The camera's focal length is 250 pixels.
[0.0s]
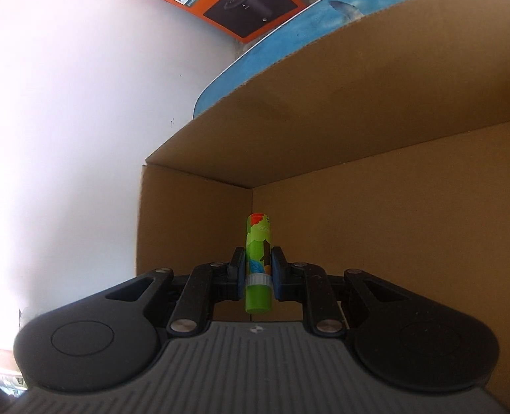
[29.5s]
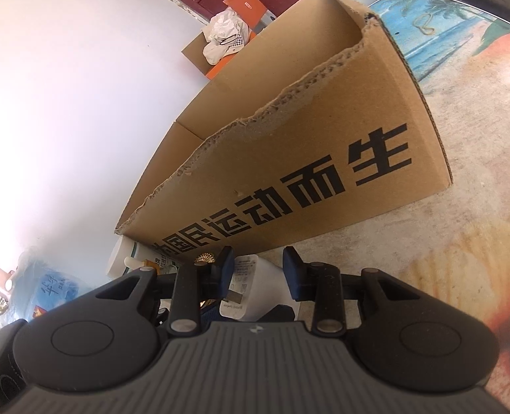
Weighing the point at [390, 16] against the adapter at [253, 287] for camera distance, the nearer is the adapter at [253, 287].
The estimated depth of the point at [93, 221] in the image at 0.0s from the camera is 0.656 m.
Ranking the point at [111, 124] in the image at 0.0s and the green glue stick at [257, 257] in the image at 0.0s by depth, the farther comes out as the point at [111, 124] in the image at 0.0s.
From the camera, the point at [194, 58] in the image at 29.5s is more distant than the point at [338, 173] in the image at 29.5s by 1.099 m.
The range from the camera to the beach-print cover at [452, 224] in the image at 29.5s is 0.107 m.
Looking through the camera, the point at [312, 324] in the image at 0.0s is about 0.058 m away.
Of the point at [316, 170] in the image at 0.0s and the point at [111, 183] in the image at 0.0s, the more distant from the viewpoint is the point at [111, 183] in the image at 0.0s.
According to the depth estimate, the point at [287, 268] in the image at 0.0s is 0.107 m from the camera.
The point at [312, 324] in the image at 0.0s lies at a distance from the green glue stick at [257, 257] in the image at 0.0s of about 0.079 m.
